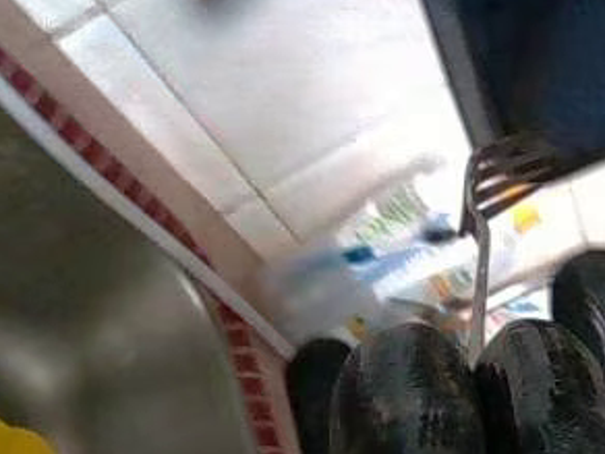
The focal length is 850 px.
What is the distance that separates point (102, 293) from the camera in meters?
0.536

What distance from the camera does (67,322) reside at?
0.541m

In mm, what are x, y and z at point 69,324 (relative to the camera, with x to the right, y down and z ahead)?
(-145, 63, 542)

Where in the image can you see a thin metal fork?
(481, 276)

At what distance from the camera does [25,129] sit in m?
0.450

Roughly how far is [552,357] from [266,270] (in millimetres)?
535

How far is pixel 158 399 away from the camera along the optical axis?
0.536m

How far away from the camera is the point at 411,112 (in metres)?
0.640

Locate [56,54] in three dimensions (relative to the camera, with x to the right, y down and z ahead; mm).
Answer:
(-140, -98, 517)

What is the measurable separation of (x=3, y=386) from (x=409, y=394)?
49.1 centimetres

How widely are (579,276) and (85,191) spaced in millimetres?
391

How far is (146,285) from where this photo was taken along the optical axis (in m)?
0.538

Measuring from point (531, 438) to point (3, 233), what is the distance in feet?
1.535

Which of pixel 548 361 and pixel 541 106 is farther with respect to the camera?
pixel 541 106

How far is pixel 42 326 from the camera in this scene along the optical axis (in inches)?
21.18

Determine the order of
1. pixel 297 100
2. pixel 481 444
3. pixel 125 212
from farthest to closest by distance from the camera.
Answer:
pixel 297 100
pixel 125 212
pixel 481 444

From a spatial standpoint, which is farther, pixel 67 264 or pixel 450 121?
pixel 450 121

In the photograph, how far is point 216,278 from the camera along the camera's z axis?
0.556 m
